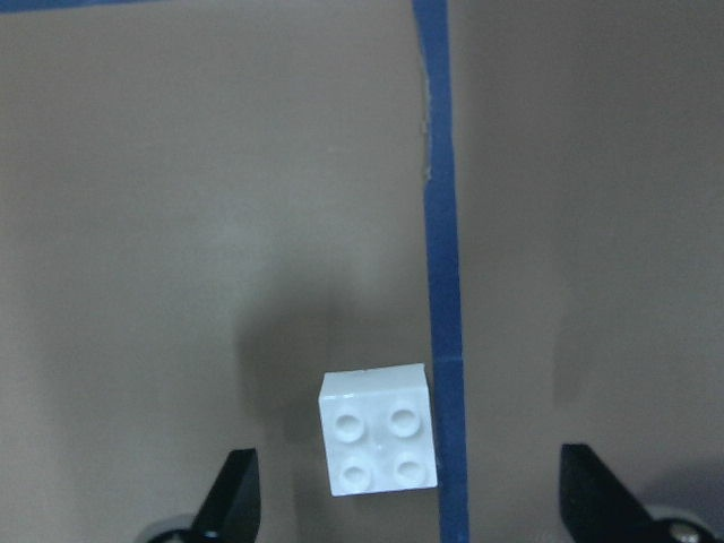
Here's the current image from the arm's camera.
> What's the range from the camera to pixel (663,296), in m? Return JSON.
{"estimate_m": 0.166}
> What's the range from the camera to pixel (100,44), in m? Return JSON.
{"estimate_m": 0.154}
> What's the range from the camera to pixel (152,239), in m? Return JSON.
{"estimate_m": 0.164}
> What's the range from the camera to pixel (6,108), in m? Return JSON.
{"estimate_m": 0.157}
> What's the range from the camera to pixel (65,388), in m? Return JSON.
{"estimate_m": 0.173}
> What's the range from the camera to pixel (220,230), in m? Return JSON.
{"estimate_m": 0.163}
